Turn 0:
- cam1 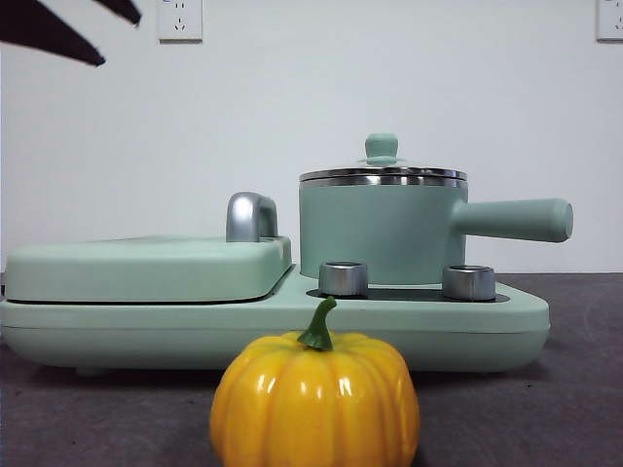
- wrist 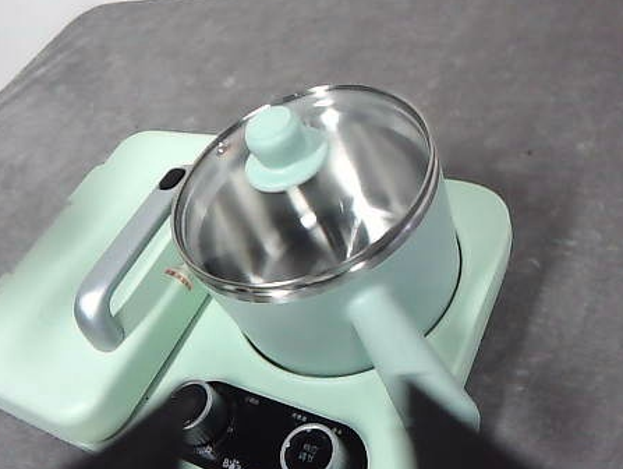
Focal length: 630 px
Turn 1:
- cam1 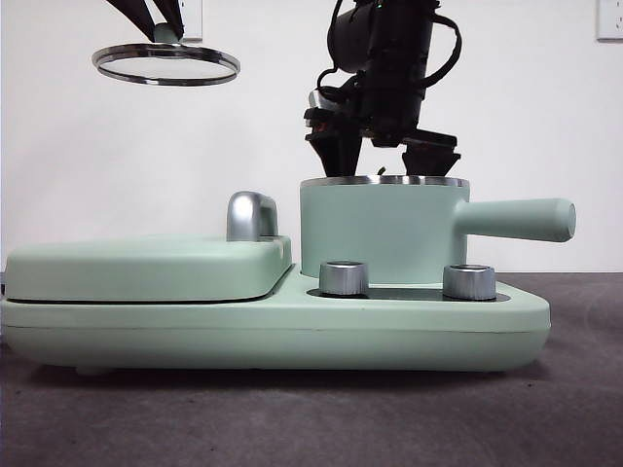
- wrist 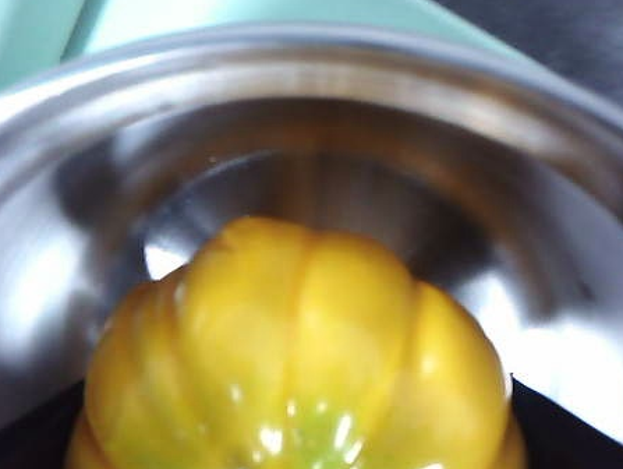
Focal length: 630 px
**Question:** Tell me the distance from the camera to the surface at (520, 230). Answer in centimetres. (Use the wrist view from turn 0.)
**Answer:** About 45.9 centimetres.

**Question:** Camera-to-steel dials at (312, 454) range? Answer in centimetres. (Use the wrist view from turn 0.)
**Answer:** About 32.3 centimetres.

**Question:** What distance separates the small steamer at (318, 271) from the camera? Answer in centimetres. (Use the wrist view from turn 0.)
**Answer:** About 31.0 centimetres.

